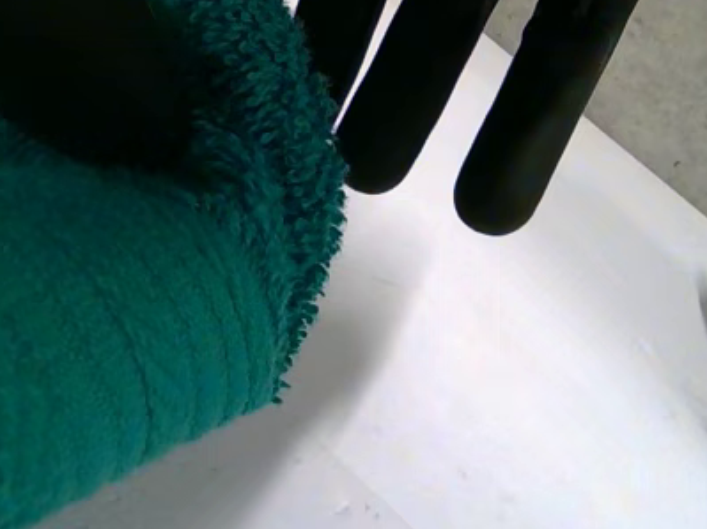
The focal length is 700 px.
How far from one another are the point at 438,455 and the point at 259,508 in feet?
0.19

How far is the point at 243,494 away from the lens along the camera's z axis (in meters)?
0.13

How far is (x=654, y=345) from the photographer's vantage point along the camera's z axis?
0.31 m

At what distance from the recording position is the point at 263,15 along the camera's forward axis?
0.310 feet

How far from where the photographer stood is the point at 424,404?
0.18m

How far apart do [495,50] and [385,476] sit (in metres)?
0.51

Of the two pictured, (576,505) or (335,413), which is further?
(576,505)

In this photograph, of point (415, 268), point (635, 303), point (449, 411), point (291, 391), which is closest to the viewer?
point (291, 391)

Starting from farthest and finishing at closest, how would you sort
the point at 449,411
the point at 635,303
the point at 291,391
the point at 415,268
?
1. the point at 635,303
2. the point at 415,268
3. the point at 449,411
4. the point at 291,391

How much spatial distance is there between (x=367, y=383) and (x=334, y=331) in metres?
0.01

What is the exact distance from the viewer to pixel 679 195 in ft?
2.04

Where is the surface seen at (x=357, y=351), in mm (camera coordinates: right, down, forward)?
(0, 22, 181)

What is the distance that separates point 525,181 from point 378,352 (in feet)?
0.25

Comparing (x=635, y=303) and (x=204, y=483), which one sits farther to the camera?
(x=635, y=303)

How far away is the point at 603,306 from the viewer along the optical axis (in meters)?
0.31

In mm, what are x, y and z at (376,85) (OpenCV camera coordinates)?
(4, -34, 133)

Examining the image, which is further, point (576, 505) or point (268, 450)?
point (576, 505)

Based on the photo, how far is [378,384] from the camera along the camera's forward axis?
0.18 meters

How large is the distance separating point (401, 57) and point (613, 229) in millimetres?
303

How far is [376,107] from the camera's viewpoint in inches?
5.20

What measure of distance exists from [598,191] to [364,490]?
343 millimetres

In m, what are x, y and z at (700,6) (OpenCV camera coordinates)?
(0.275, -0.207, 0.569)

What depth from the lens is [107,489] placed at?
114 millimetres
